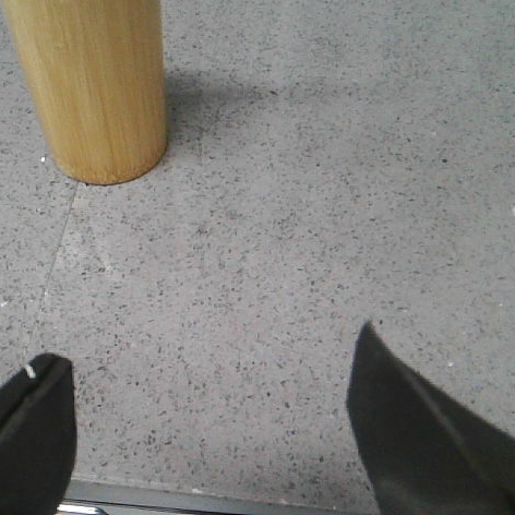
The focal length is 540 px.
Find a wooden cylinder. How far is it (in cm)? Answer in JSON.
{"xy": [88, 46], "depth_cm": 26.1}
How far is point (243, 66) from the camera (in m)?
0.413
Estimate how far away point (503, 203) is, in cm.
33.6
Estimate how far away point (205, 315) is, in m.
0.295
